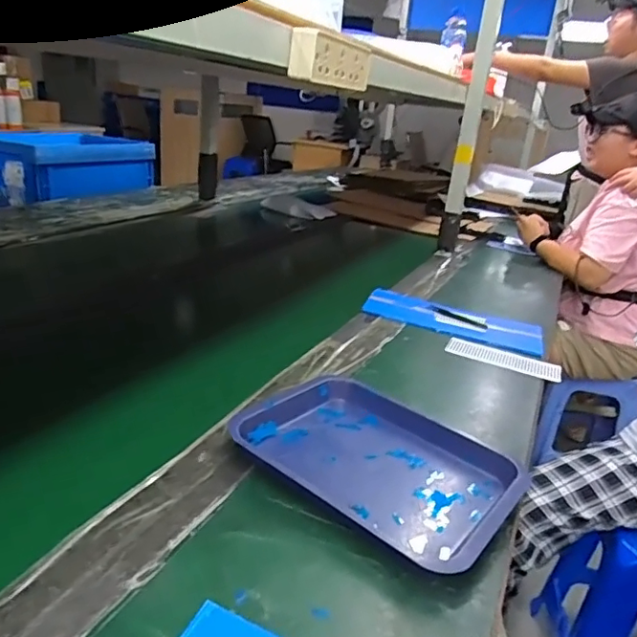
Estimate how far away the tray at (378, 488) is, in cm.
60.6
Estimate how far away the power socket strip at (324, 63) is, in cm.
66.2
